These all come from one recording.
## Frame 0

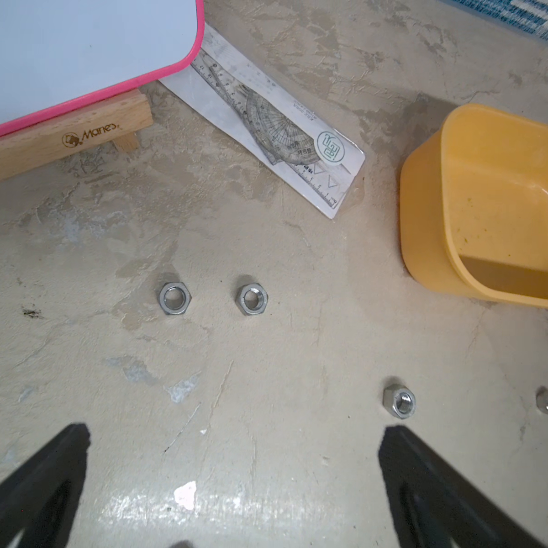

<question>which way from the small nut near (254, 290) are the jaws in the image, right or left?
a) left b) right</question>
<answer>a)</answer>
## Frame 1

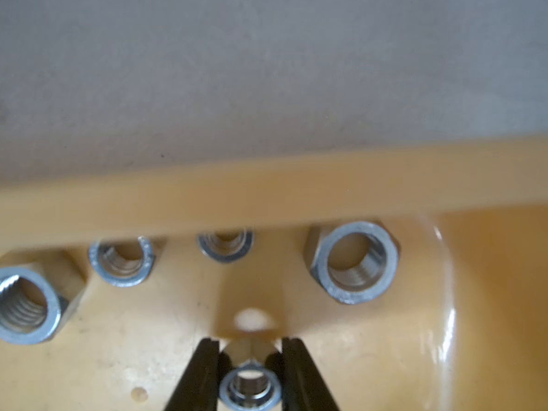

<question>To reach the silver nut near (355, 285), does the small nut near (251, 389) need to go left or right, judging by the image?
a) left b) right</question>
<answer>b)</answer>
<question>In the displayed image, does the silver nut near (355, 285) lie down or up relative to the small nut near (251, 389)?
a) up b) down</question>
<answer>a)</answer>
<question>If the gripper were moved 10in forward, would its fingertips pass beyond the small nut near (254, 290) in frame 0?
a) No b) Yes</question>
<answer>b)</answer>
